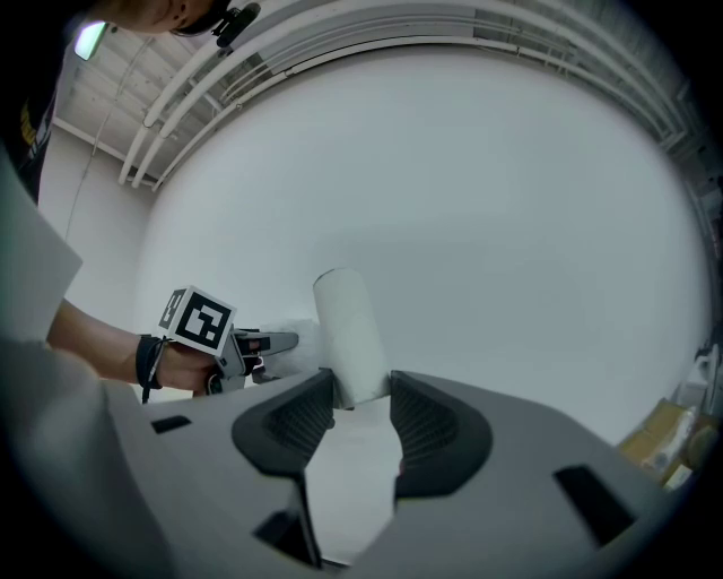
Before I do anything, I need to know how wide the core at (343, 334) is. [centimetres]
4.2 cm
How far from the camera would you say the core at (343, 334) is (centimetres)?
11.2 cm
